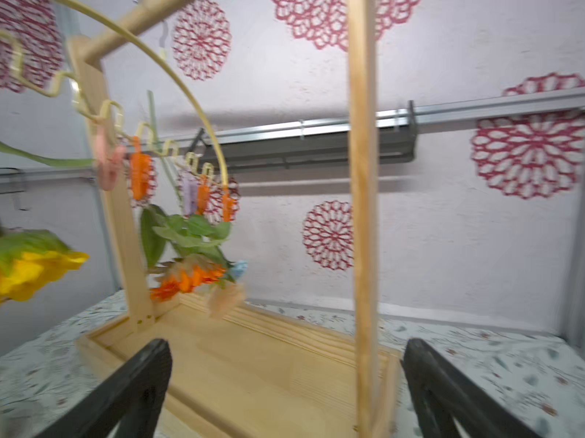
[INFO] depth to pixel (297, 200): 64.1cm.
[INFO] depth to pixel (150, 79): 66.2cm.
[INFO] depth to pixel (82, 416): 5.9cm.
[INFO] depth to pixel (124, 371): 7.4cm.
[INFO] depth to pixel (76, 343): 48.2cm.
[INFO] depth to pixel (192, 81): 63.5cm.
